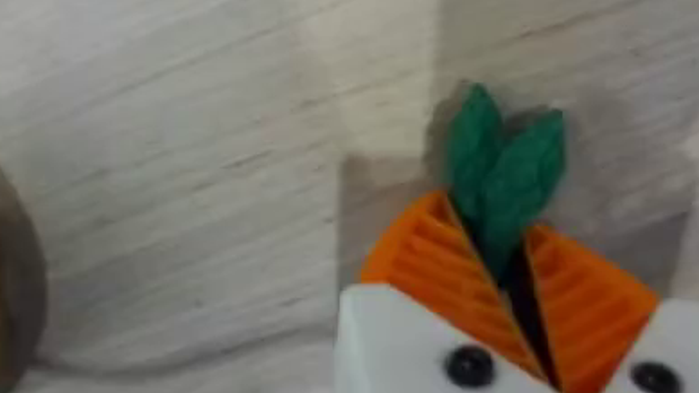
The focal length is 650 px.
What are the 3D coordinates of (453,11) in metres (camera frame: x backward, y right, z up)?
(-0.175, 0.028, 0.049)

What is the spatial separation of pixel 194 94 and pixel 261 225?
0.143 ft

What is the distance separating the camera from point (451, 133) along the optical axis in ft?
0.640

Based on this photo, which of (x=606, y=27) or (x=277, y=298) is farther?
(x=277, y=298)

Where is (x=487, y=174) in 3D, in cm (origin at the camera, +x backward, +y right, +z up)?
(-19.0, 4.0, 0.6)

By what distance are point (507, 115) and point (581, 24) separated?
0.100 feet

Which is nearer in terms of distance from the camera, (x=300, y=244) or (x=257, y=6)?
(x=257, y=6)

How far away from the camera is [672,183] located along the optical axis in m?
0.195

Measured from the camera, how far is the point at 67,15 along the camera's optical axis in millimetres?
174

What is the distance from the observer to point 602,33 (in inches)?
7.01

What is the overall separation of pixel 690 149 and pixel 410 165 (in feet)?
0.267

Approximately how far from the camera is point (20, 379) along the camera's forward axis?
0.218 metres

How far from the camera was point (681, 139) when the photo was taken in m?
0.190

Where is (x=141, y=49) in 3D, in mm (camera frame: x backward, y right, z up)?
(-178, -56, 40)

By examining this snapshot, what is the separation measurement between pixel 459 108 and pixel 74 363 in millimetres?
150

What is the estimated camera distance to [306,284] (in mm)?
206

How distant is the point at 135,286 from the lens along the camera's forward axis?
0.205 metres

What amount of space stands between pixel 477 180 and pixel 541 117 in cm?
2.5

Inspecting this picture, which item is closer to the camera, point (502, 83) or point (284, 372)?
point (502, 83)

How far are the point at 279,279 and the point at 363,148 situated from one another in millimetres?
50

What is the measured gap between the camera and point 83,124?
0.608 feet
